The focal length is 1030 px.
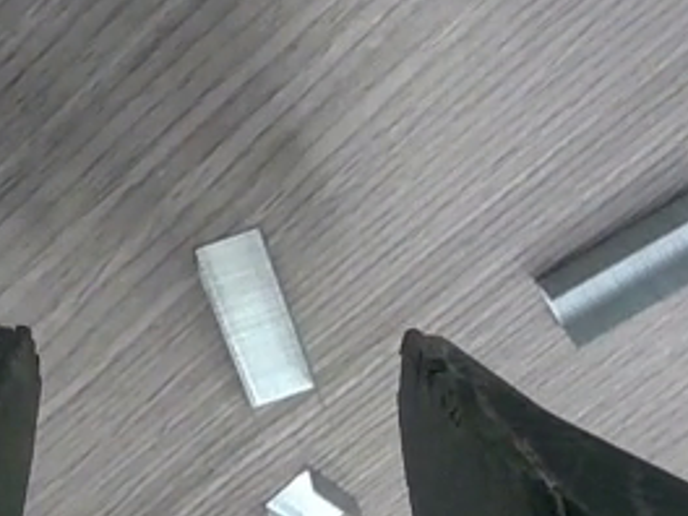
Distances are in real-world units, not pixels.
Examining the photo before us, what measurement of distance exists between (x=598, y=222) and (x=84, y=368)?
3.78 inches

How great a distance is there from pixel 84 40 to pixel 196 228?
3.7 centimetres

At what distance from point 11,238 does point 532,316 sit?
96mm

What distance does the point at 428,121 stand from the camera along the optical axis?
6.81 inches

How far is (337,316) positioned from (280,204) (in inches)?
1.00

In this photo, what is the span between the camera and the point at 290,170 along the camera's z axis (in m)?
0.172

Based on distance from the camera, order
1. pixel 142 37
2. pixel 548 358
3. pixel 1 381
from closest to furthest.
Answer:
pixel 1 381, pixel 142 37, pixel 548 358

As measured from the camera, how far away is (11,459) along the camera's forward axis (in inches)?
5.11

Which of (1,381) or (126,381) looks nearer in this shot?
(1,381)

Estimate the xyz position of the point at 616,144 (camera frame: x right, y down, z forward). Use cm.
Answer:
(4.7, -2.0, 18.2)

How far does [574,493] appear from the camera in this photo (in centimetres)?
8.7

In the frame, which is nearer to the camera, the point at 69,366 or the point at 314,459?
the point at 69,366

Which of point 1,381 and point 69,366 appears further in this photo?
point 69,366

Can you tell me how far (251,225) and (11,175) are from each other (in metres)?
0.041

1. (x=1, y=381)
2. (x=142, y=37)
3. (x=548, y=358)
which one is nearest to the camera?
(x=1, y=381)

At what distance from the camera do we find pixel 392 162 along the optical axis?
17.5cm

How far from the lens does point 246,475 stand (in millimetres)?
200

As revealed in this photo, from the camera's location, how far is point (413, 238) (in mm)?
183

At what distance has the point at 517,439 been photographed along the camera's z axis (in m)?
0.101

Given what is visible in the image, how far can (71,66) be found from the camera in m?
0.156

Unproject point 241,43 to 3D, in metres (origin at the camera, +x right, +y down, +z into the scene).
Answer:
(-0.016, -0.034, 0.160)

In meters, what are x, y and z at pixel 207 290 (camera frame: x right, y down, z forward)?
(-0.024, 0.006, 0.179)

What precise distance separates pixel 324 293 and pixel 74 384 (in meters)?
0.048
